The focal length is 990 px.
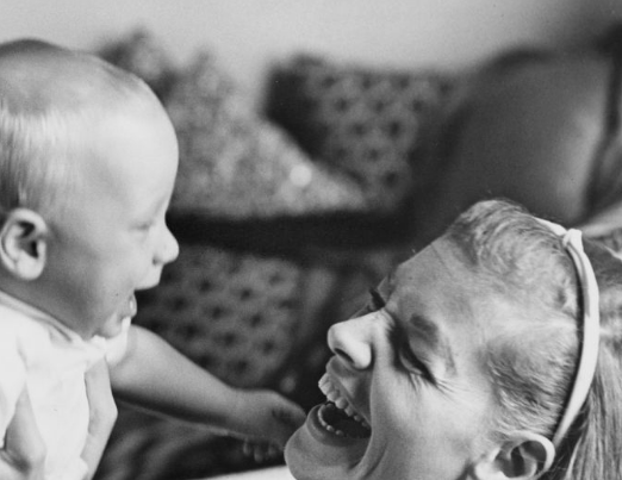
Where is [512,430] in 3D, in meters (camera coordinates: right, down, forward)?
(0.11, 0.11, 0.55)

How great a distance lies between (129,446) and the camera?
76 centimetres

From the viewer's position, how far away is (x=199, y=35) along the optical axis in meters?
1.11

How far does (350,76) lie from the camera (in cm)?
116

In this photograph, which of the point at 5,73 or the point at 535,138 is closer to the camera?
the point at 5,73

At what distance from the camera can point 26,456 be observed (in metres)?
0.50

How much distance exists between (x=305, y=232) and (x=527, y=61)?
0.35 metres

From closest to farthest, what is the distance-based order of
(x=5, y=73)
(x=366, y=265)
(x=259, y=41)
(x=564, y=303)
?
(x=5, y=73)
(x=564, y=303)
(x=366, y=265)
(x=259, y=41)

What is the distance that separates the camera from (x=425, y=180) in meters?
1.09

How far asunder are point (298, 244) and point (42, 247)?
1.78ft

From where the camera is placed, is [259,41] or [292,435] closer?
[292,435]

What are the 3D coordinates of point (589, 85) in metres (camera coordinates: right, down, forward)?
(0.33, -0.18, 1.18)

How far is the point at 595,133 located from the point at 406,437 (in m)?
0.72

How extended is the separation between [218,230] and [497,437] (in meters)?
0.50

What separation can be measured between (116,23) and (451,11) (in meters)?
0.36

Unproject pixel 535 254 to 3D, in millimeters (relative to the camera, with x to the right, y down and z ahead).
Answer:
(127, 8, 565)

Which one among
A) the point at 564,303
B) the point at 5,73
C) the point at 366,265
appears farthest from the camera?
the point at 366,265

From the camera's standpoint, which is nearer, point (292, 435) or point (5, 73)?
point (5, 73)

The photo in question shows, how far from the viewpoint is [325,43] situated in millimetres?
1106

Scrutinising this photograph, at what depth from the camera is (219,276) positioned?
0.93m

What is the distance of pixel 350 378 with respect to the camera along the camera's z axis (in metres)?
0.58

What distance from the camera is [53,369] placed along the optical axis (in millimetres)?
508

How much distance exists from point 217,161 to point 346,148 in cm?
16
